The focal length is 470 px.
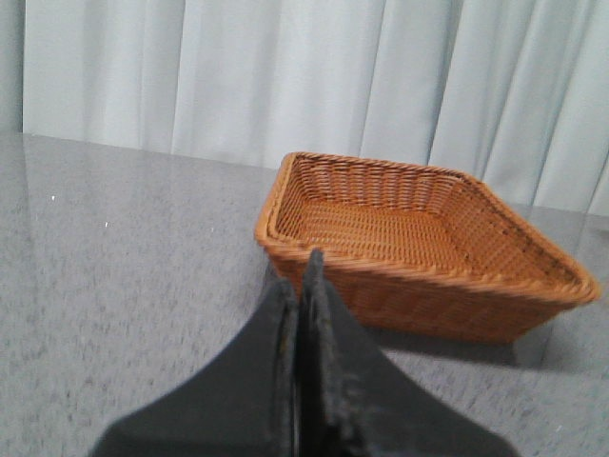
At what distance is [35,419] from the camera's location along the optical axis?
230 millimetres

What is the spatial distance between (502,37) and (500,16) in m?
0.030

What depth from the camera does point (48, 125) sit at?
785 millimetres

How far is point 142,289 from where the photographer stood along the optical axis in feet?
1.182

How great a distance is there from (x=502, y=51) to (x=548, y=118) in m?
0.141

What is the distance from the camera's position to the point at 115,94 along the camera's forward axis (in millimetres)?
765

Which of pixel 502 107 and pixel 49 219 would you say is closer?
pixel 49 219

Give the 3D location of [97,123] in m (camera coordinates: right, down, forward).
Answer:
(-0.346, -0.140, 0.782)

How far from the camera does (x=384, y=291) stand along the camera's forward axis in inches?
12.35

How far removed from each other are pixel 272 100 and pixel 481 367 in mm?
548

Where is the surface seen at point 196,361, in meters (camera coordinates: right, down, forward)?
(-0.067, 0.095, 0.289)

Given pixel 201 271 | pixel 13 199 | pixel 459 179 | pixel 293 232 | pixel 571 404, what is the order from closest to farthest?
1. pixel 571 404
2. pixel 201 271
3. pixel 293 232
4. pixel 13 199
5. pixel 459 179

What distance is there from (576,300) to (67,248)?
0.398 meters

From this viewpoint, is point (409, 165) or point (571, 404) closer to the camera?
point (571, 404)

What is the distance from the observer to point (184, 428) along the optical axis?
54 mm

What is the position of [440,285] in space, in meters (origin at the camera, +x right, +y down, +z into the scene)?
(0.087, 0.050, 0.300)

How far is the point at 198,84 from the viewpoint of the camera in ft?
2.475

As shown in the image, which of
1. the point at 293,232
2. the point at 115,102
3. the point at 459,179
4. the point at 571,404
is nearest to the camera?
the point at 571,404

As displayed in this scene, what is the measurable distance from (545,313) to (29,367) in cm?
32.2

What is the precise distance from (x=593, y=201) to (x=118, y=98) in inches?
31.73

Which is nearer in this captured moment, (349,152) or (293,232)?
(293,232)

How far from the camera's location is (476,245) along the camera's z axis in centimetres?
48.0

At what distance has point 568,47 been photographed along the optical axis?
732 millimetres
